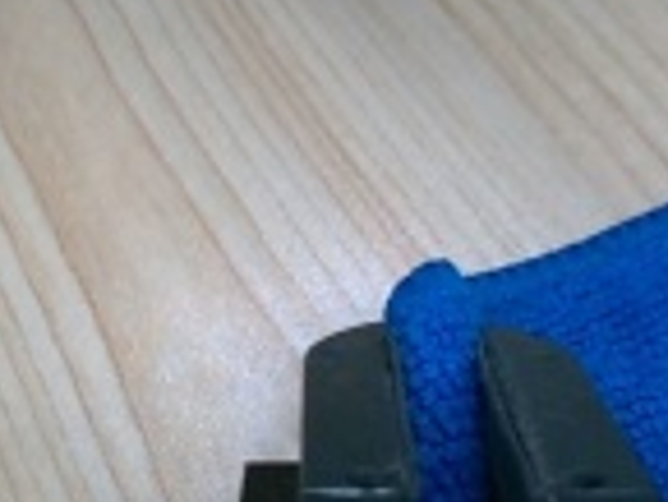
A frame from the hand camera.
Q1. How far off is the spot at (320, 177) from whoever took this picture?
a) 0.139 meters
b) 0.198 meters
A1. a

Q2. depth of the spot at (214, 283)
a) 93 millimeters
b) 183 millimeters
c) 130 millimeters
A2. c

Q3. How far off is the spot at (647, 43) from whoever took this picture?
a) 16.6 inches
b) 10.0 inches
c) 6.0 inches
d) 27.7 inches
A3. c

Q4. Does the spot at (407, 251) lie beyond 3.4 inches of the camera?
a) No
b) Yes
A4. b

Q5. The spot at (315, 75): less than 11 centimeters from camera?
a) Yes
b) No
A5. b

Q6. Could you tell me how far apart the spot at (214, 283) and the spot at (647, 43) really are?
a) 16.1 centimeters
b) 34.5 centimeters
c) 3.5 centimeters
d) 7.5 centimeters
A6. d

